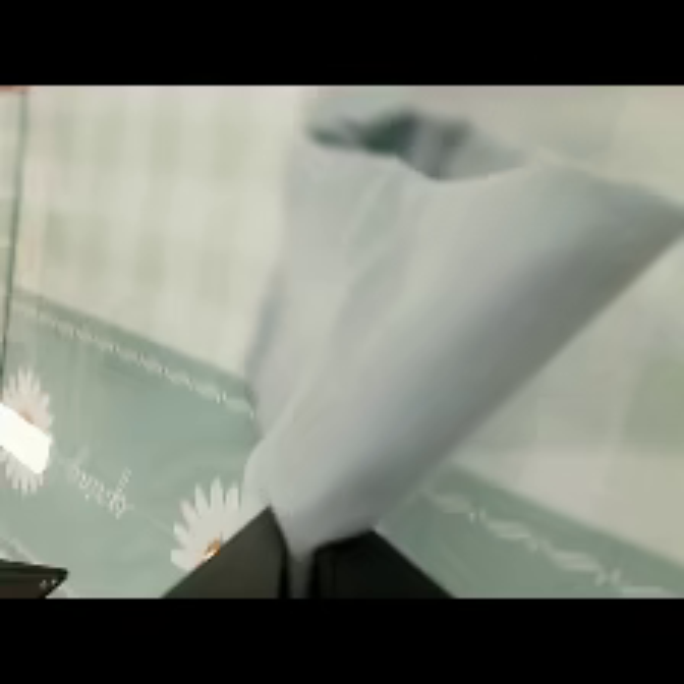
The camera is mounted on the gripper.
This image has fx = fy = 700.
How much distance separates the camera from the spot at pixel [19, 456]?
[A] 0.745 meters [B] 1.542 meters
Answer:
A
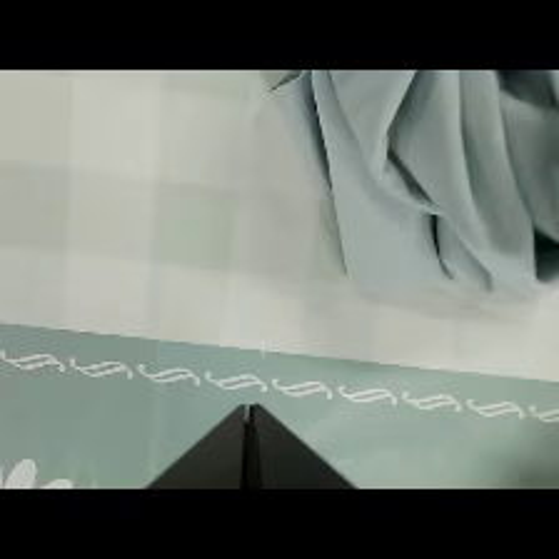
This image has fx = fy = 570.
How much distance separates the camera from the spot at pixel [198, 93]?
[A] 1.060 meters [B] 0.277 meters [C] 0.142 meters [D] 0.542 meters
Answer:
B
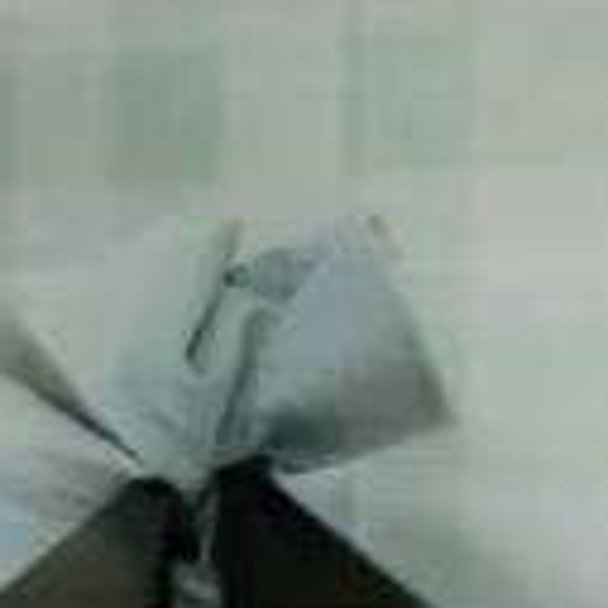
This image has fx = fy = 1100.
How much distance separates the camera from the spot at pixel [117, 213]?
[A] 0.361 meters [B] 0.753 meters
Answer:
A
